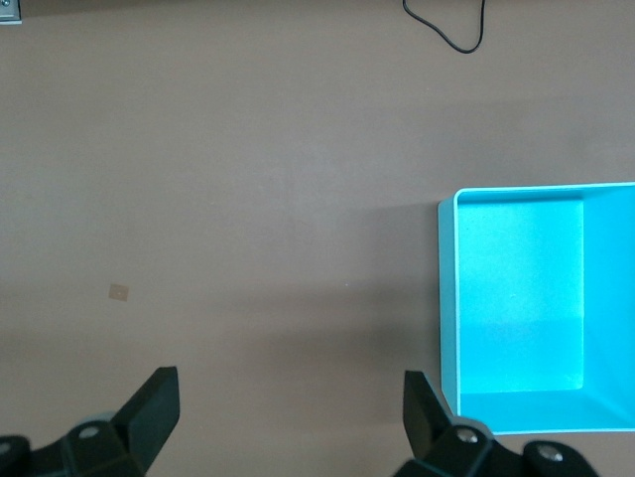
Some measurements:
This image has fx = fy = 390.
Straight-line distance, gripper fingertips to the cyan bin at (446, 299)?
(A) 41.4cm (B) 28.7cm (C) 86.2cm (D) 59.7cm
(A) 41.4cm
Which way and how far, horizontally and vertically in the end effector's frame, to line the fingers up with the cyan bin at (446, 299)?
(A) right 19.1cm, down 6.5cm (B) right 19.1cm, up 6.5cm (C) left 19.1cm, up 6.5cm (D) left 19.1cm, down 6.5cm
(A) right 19.1cm, down 6.5cm
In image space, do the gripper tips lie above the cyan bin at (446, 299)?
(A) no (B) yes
(A) no
